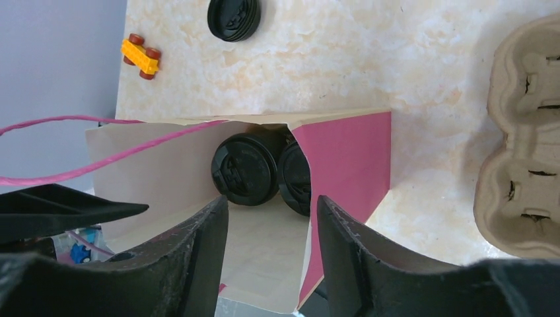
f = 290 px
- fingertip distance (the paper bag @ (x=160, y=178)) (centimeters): 20.8
